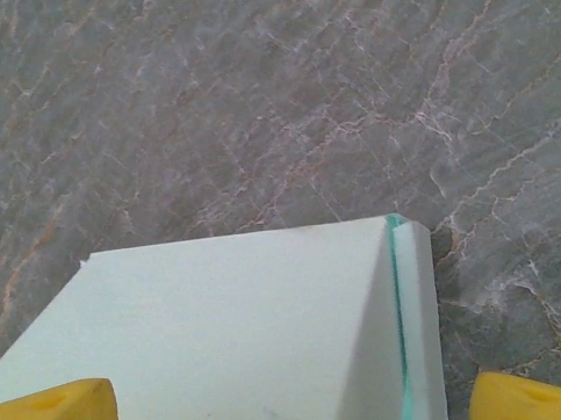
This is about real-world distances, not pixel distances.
The spot at (x=199, y=80) and the spot at (x=280, y=297) are 15.0 centimeters apart.
From the lens, the spot at (x=132, y=108) is about 26.7 centimeters away.
Between the spot at (x=280, y=297) and the spot at (x=139, y=168), the one lying at greater depth is the spot at (x=139, y=168).
Of the spot at (x=476, y=178) and the spot at (x=283, y=106), the one sitting further away is the spot at (x=283, y=106).
The camera sees the spot at (x=199, y=80) at a depth of 24.4 centimeters.
The camera is separated from the spot at (x=86, y=359) by 15.3 centimeters.
